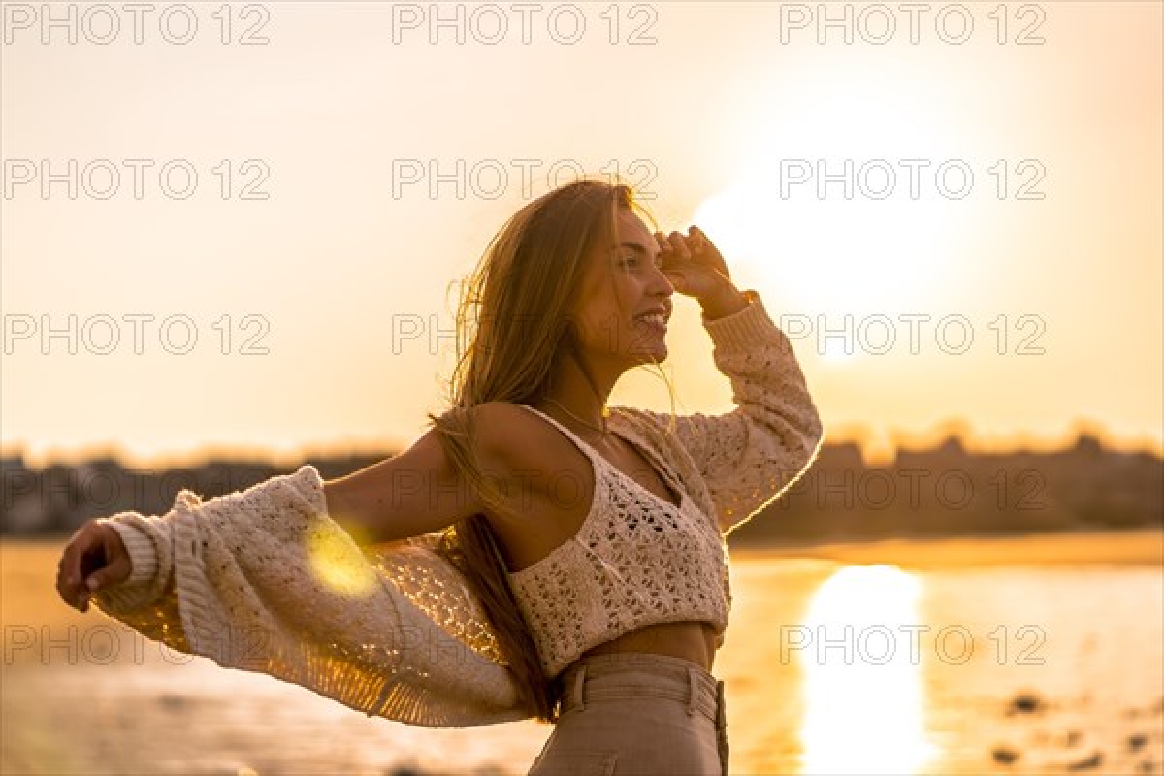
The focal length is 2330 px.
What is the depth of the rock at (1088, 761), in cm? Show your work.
Edge pixels: (1069, 770), (1103, 753)
Actual size: about 16.0 cm
Size in pixels = sqrt((1103 - 1069)^2 + (770 - 753)^2) = 38 px
Depth = focal length * actual size / size in pixels = 2330 * 16.0 / 38 = 981.1 cm
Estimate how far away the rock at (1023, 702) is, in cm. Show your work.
Edge pixels: (1007, 704), (1044, 704)
Actual size: about 19.5 cm
Size in pixels = 1044 - 1007 = 37 px
Depth = focal length * actual size / size in pixels = 2330 * 19.5 / 37 = 1228.0 cm
